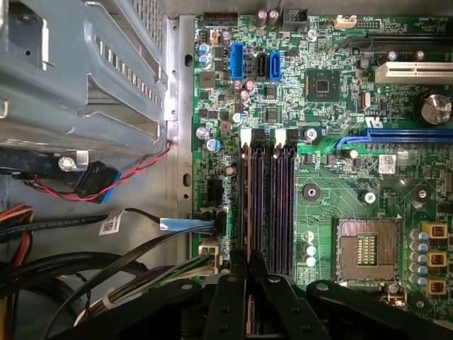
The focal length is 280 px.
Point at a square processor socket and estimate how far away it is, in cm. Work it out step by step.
Pixel: (367, 244)
Edges: (335, 249), (397, 250)
Size in the image = √((397 - 335)² + (250 - 249)²) = 62 px
Real size ≈ 4.2 cm
Depth = focal length × real size / size in the image = 280 × 4.2 / 62 = 19.0 cm
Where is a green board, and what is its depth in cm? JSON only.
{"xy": [392, 171], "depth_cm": 18.8}
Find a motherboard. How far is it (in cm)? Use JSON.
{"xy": [323, 125], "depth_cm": 18.8}
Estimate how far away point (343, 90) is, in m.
0.19
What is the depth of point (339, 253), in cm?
18.7
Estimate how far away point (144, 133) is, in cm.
14.8
